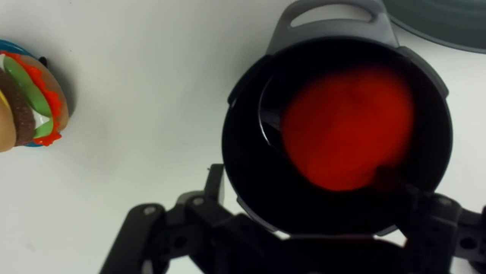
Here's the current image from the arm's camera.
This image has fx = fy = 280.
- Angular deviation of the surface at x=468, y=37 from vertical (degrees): 27°
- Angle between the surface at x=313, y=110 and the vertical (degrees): 46°
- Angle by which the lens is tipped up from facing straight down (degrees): 24°
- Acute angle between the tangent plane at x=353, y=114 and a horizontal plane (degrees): 23°
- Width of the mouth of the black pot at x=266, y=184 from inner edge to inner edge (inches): 4 in
